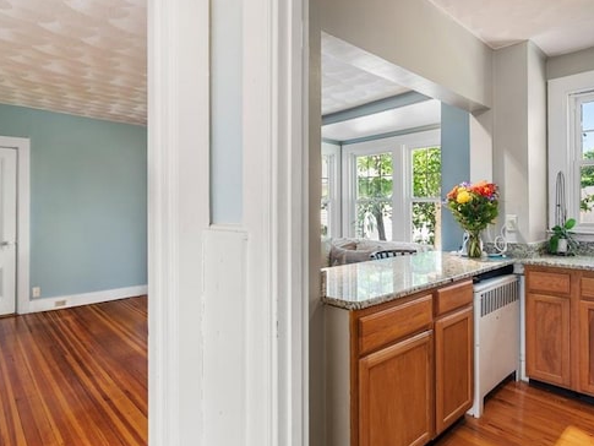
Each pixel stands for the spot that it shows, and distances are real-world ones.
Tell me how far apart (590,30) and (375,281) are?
91.4 inches

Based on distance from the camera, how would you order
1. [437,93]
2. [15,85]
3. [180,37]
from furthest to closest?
1. [15,85]
2. [437,93]
3. [180,37]

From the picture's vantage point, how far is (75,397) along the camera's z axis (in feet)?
8.71

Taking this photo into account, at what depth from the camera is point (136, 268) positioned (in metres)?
5.55

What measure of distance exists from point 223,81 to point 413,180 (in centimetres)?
414

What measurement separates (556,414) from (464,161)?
192cm

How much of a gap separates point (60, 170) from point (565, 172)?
5376mm

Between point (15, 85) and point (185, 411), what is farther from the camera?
point (15, 85)

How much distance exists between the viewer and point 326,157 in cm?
578

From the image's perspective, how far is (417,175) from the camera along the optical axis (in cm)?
475

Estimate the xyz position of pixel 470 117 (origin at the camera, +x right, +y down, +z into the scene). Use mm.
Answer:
(1394, -847, 2909)

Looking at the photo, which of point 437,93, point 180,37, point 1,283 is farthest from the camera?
point 1,283

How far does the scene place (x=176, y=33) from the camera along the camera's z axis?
1.01m

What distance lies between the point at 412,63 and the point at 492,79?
3.68 ft

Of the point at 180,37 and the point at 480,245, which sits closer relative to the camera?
the point at 180,37

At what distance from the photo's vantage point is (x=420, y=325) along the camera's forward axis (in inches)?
69.5

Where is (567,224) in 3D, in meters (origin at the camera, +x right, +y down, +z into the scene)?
(2.02, 0.01, 2.68)

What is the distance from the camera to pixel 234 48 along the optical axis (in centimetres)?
97

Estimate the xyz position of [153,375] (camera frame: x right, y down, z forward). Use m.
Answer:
(-0.40, 0.43, 1.12)

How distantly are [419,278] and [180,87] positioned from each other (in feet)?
4.65

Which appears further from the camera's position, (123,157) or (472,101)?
(123,157)

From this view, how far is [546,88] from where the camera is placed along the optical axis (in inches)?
112

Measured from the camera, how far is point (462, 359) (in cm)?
203
